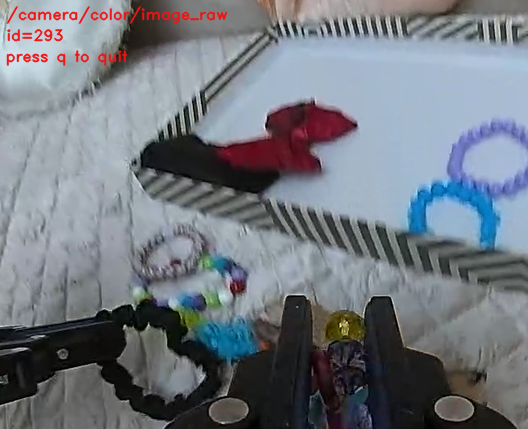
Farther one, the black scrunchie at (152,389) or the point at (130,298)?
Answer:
point at (130,298)
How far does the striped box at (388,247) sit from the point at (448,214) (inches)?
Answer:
2.0
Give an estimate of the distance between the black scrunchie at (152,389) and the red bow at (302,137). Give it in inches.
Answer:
8.1
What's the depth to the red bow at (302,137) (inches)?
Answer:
14.6
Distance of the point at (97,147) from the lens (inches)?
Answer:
21.1
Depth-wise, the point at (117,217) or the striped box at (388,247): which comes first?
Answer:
striped box at (388,247)
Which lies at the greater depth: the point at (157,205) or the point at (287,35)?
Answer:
point at (287,35)
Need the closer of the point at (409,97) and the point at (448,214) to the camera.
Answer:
point at (448,214)
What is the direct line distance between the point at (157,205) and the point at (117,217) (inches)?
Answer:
1.6
